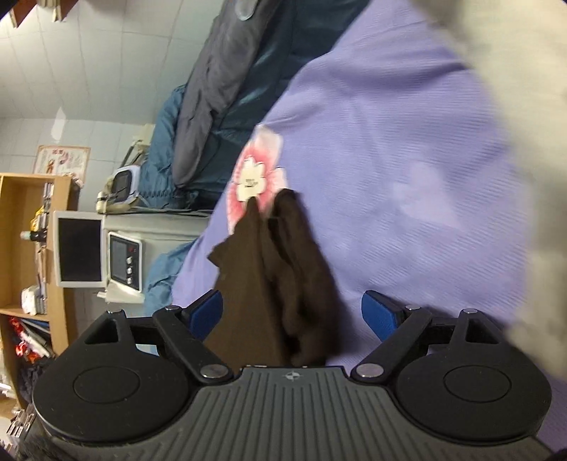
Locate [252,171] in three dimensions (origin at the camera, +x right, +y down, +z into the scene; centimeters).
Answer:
(-4.6, -7.0, 29.2)

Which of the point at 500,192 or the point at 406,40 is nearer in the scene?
the point at 500,192

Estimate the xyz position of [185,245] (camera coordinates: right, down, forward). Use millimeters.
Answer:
(-349, 42, 814)

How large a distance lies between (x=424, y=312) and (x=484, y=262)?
3.2 centimetres

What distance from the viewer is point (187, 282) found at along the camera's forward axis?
0.540 meters

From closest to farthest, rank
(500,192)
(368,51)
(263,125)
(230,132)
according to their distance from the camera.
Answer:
(500,192) < (368,51) < (263,125) < (230,132)

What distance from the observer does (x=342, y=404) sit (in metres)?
0.046

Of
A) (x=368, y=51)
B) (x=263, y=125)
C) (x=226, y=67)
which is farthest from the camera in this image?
(x=226, y=67)

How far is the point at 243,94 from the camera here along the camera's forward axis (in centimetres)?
59.0

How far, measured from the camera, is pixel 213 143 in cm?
86.9

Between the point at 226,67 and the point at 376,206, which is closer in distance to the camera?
the point at 376,206

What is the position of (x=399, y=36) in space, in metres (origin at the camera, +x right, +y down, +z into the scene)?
(0.059, -0.109, 0.107)

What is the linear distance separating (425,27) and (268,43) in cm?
43.3

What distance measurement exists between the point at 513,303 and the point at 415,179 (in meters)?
0.073

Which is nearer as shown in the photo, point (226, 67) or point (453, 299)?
point (453, 299)

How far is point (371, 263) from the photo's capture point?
14.0 centimetres

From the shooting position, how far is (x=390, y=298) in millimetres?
127

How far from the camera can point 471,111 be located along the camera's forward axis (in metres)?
0.086

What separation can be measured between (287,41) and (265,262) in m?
0.438

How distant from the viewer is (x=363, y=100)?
0.146 m

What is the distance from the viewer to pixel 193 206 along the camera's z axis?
1364 mm

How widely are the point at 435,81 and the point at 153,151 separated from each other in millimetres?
1665

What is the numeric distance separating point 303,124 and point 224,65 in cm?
45.3
